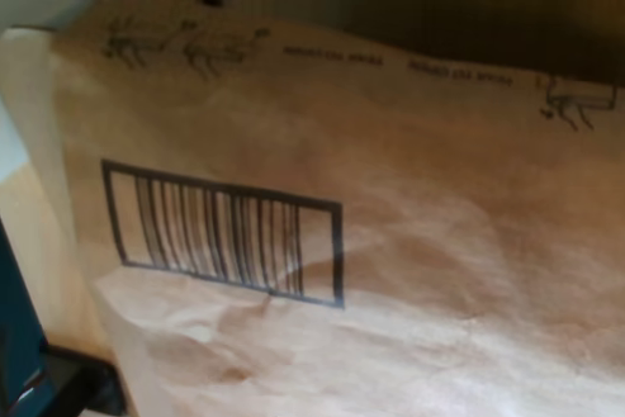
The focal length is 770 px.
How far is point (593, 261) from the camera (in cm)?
20.0
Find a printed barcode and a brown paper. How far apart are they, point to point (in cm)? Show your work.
Printed barcode: pixel (222, 231), depth ≈ 22.7 cm
Brown paper: pixel (482, 382), depth ≈ 24.8 cm
Offset across the image ≈ 9.1 cm
Depth offset = 24.8 - 22.7 = 2.1 cm
Straight-line distance = √(offset across the image² + depth offset²) = √(9.1² + 2.1²) = 9.3 cm
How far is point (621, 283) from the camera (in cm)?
20.2
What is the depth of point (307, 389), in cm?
28.6
